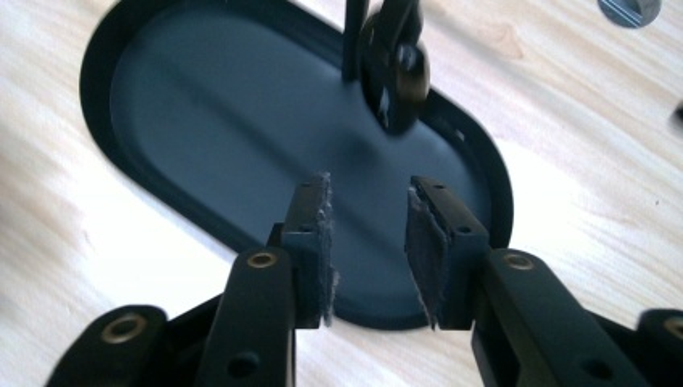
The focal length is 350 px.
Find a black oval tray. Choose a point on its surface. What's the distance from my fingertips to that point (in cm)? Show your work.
Where the fingertips would meet: at (368, 213), depth ≈ 11.2 cm
Black oval tray: at (224, 112), depth ≈ 24.9 cm
Forward = object depth − fingertip depth = 24.9 − 11.2 = 13.7 cm
Right of the fingertips ≈ -9.2 cm
Down from the fingertips ≈ -6.4 cm
Straight-line distance = √(forward² + right² + down²) = √(13.7² + (-9.2)² + (-6.4)²) = 17.7 cm
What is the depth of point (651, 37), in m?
0.265
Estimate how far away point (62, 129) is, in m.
0.246
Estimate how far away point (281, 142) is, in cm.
24.8
